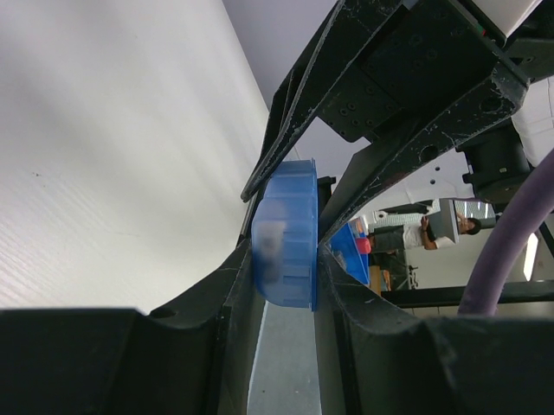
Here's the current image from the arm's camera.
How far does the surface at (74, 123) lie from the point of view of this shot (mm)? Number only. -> 287
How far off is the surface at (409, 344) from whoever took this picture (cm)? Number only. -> 4.0
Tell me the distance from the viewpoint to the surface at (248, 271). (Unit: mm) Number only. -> 117
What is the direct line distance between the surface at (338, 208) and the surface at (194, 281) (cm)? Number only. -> 28.3
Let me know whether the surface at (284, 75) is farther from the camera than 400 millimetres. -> yep
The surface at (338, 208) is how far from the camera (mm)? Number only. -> 182
